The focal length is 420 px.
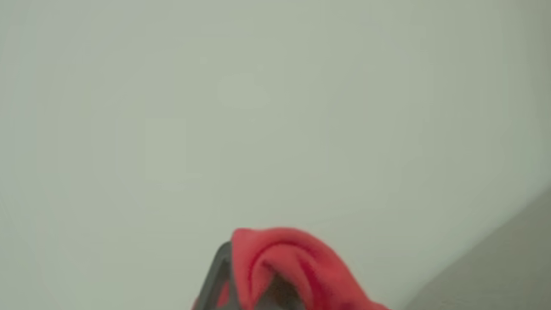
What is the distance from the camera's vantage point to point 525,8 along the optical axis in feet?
2.798

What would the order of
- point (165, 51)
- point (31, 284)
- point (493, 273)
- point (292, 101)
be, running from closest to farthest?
point (31, 284) < point (165, 51) < point (292, 101) < point (493, 273)

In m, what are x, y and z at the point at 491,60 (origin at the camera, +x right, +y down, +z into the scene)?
(0.402, -0.176, 0.806)

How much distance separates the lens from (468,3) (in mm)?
763

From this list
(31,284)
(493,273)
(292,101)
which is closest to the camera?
(31,284)

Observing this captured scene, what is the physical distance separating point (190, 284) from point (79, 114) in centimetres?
23.6

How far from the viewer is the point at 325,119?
1.985ft

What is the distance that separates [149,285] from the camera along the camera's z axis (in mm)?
474

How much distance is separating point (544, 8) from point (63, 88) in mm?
931

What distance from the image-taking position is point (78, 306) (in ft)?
1.422

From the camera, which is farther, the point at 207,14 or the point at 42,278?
the point at 207,14

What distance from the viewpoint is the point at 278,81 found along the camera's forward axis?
22.12 inches

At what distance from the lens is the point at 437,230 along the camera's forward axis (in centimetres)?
73.1

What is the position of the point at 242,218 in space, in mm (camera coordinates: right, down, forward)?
(-43, 82, 535)

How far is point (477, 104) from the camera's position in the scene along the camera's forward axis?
0.783 metres

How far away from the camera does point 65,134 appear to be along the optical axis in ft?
1.411

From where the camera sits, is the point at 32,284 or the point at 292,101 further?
the point at 292,101

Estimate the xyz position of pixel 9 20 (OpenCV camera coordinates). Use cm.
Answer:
(-26.4, -13.5, 40.6)

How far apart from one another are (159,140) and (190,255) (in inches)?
5.71

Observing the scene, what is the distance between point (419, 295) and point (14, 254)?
60.9 cm

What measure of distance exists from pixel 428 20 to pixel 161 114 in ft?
1.562

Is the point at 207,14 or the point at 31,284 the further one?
the point at 207,14

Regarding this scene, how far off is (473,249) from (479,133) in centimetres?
21.4
